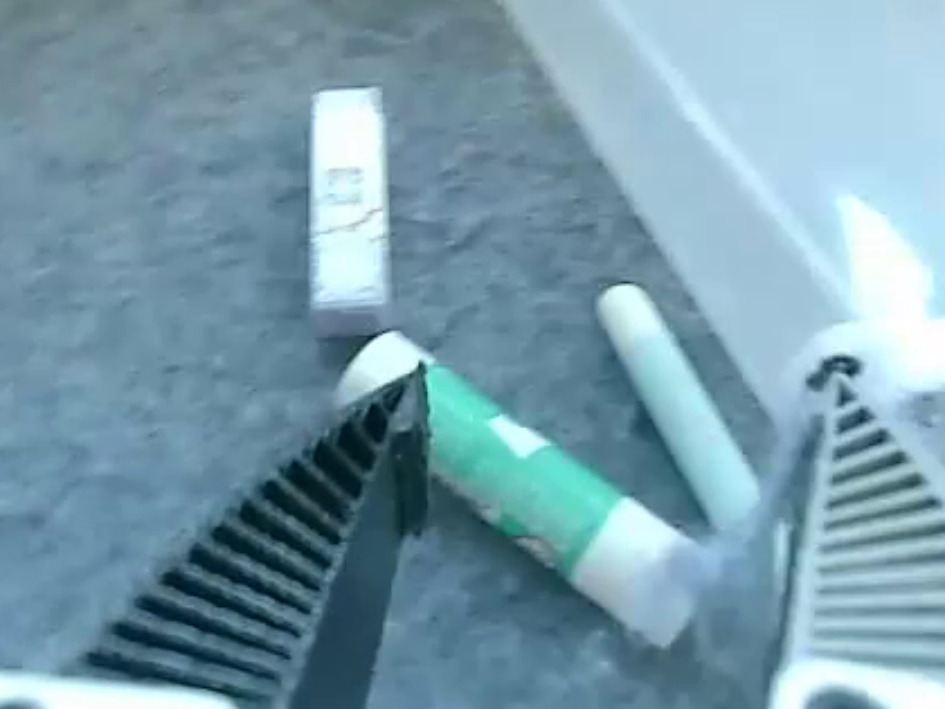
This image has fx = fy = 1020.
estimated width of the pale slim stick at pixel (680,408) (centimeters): 1.3
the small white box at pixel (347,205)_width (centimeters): 1.9
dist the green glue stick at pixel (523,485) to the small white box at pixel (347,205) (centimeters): 7.9
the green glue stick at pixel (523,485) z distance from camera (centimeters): 20.5
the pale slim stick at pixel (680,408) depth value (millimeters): 220
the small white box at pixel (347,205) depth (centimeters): 24.3
